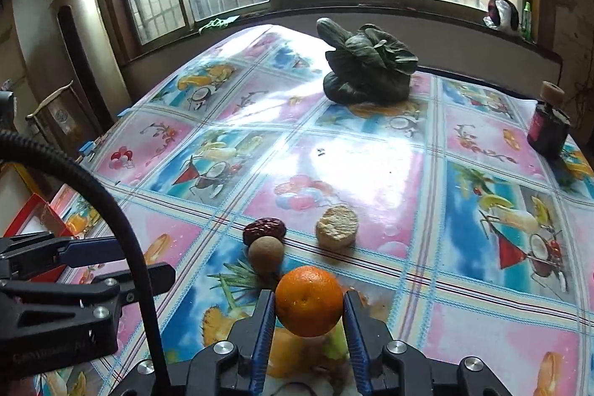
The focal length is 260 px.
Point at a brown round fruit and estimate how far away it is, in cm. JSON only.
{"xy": [265, 254], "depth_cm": 15.1}
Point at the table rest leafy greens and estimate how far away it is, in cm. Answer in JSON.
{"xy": [367, 65], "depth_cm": 27.9}
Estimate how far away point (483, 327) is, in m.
0.119
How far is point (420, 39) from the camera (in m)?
0.792
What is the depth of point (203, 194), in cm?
22.4
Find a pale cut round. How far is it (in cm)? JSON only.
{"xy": [337, 226], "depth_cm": 16.3}
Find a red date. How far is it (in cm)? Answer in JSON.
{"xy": [265, 228], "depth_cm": 17.0}
